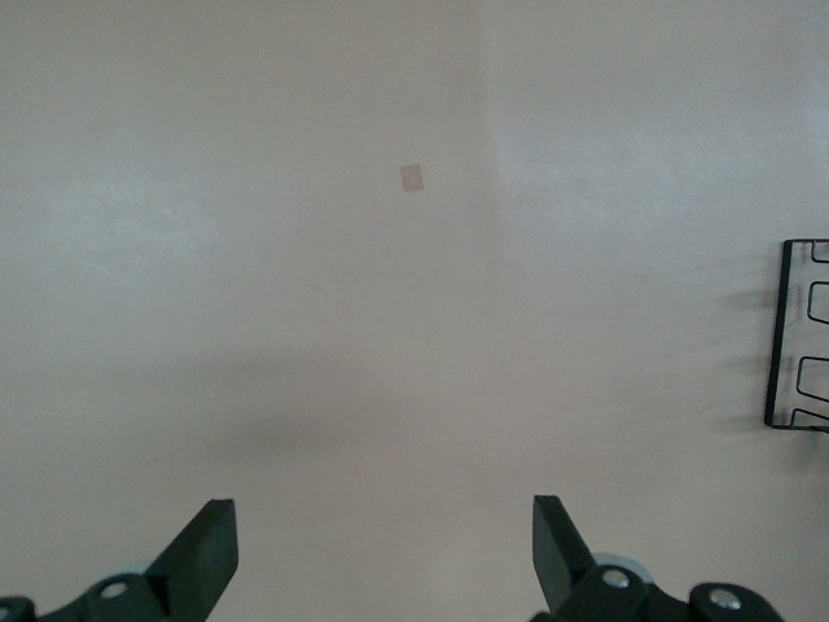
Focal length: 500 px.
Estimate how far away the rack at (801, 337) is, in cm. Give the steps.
Real span ≈ 22.8 cm
Opposite edges: (796, 239), (796, 429)
Span in the image = 429 - 239 = 190 px
Depth = focal length · real span / span in the image = 500 · 22.8 / 190 = 60.0 cm
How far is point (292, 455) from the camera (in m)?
0.626
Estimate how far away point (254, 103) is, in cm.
58.0
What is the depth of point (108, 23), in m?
0.575
